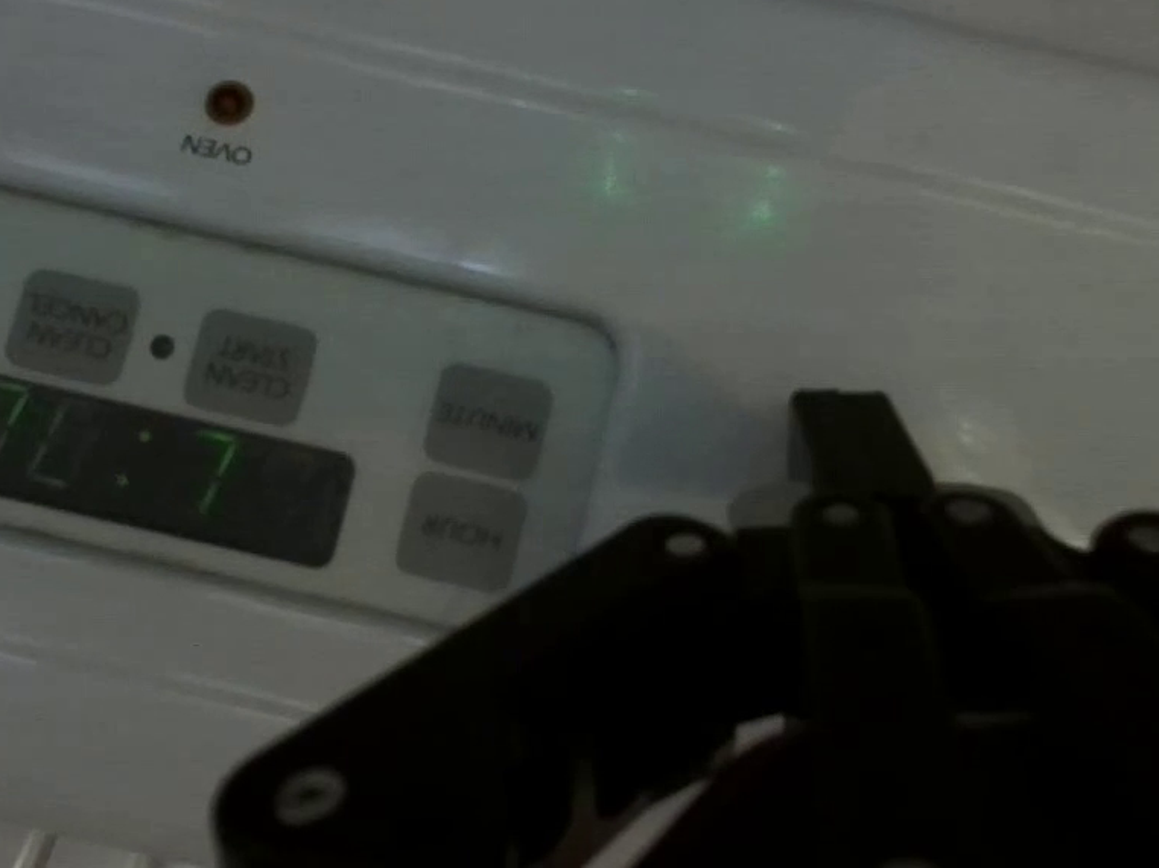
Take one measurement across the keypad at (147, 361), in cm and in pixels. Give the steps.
Actual size ~ 5.3 cm
Edges: (105, 549), (179, 226)
Size in the image = sqrt((179 - 105)**2 + (549 - 226)**2) = 331 px
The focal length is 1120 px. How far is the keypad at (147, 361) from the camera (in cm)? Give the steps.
Distance from the camera = focal length * actual size / size in the image = 1120 * 5.3 / 331 = 17.9 cm
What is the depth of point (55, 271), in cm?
18.3
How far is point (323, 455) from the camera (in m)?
0.180
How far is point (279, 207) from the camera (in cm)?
18.3
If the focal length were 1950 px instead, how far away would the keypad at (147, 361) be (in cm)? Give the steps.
Distance from the camera = focal length * actual size / size in the image = 1950 * 5.3 / 331 = 31.2 cm
